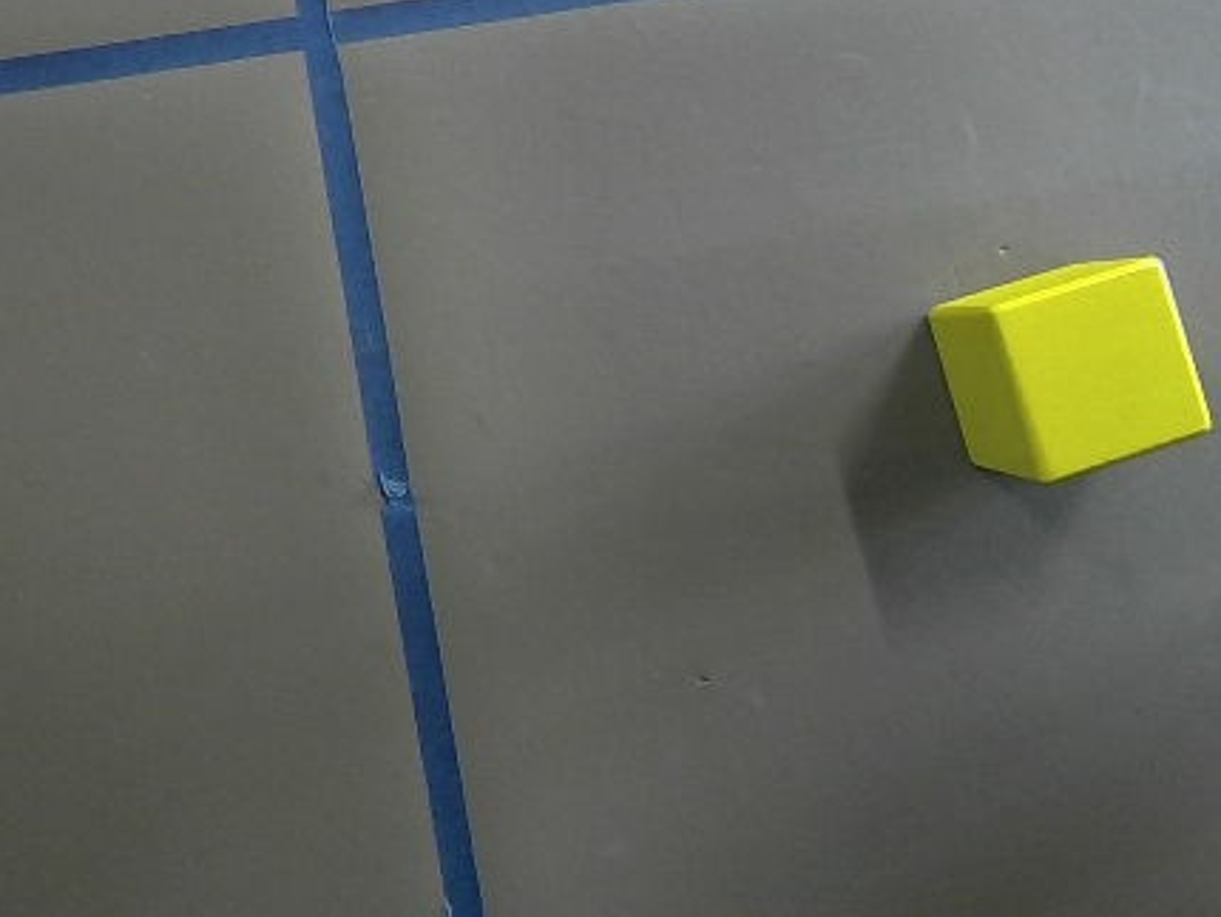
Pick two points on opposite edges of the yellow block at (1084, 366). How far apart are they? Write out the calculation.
True size: about 6.7 cm
Edges: (952, 407), (1185, 335)
Apparent size = sqrt((1185 - 952)^2 + (407 - 335)^2) = 244 px
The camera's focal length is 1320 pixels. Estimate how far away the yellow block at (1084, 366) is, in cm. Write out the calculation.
Depth = focal length * true size / apparent size = 1320 * 6.7 / 244 = 36.2 cm
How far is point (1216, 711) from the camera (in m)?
0.394
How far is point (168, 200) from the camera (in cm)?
37.3
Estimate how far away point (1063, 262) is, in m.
0.399
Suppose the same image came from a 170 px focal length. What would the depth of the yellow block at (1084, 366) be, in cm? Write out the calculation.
Depth = focal length * true size / apparent size = 170 * 6.7 / 244 = 4.7 cm
